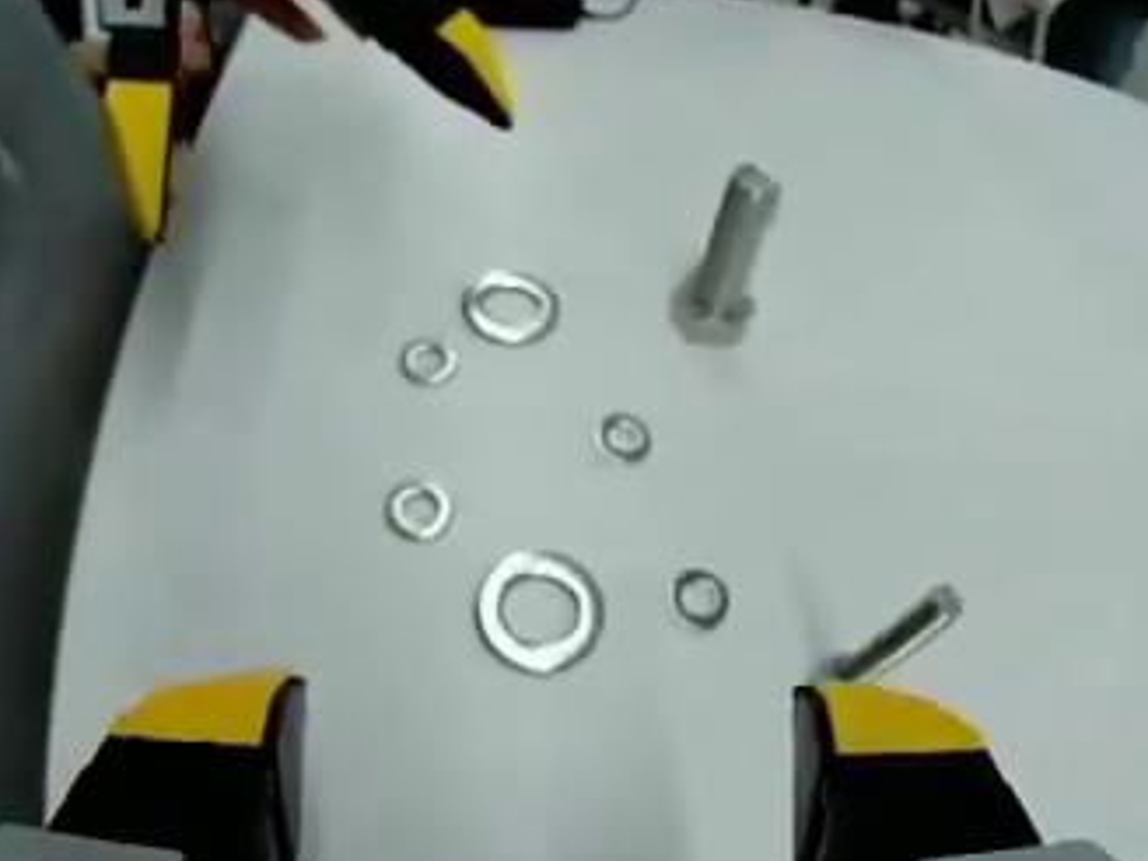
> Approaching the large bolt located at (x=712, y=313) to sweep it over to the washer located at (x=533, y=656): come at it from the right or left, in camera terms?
Right.
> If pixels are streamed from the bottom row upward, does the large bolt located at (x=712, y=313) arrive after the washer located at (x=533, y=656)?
Yes.
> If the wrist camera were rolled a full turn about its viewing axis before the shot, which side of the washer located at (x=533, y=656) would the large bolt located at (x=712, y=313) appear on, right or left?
Right.
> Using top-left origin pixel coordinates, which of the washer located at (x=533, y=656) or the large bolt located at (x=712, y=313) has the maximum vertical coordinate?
The washer.
